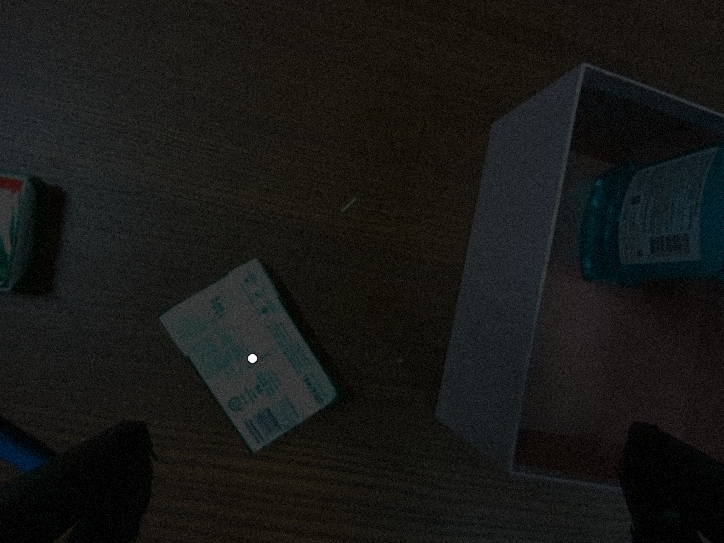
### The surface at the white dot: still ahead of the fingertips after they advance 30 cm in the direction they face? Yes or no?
No.

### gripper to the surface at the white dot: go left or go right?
Left.

